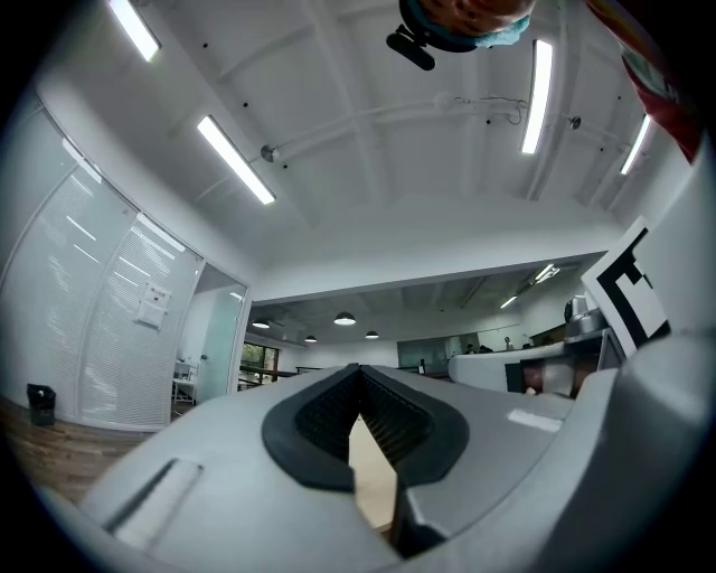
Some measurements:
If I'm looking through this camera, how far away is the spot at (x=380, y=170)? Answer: 2.38m.
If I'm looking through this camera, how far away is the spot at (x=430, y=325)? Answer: 7.02m.
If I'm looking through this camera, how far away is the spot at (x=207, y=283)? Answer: 2.18m.
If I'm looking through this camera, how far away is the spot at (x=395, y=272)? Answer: 2.32m.
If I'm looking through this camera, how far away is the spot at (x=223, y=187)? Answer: 2.01m.
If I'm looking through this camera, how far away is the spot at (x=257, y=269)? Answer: 3.10m.
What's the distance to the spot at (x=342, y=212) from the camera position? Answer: 3.08m.
